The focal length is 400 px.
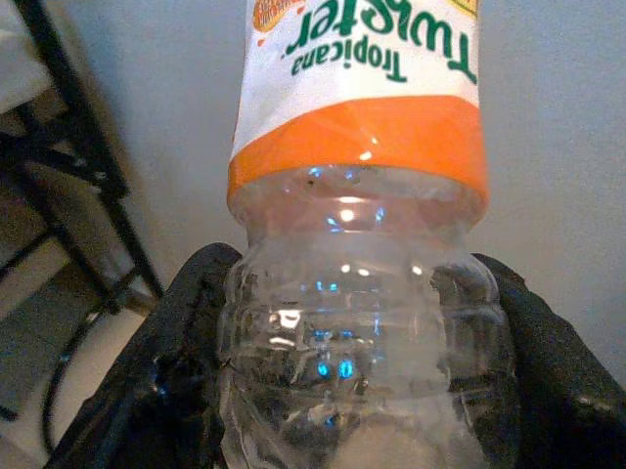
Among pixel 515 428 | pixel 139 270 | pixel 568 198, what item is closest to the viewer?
pixel 515 428

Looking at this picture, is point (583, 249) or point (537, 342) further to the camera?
point (583, 249)

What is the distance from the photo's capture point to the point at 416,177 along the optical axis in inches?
2.60

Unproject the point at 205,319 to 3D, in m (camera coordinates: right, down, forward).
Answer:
(-0.019, 0.016, 0.071)

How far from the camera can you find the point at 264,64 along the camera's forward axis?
0.256ft

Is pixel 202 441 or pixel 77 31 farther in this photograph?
pixel 77 31

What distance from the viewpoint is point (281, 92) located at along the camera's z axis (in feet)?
0.239

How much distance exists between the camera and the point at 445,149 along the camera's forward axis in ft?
0.220

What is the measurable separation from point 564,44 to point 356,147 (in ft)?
0.868

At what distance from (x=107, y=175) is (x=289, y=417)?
0.593m

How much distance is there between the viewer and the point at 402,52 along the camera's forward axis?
0.068 m

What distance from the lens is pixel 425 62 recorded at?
0.069 metres

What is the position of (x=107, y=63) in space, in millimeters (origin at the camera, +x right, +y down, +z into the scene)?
(-243, -197, 466)

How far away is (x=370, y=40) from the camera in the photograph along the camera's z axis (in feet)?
0.220

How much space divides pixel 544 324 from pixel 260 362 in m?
0.049

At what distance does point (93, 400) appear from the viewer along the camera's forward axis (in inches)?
2.43

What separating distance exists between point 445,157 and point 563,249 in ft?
1.186

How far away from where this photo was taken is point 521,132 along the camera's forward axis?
0.305 m

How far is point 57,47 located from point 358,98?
54.7 centimetres

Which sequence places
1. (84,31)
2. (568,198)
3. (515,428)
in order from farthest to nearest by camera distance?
(84,31), (568,198), (515,428)

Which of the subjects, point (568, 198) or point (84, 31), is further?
point (84, 31)

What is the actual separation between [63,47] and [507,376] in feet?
1.913

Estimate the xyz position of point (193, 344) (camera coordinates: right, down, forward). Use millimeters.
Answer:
(-20, 19, 67)
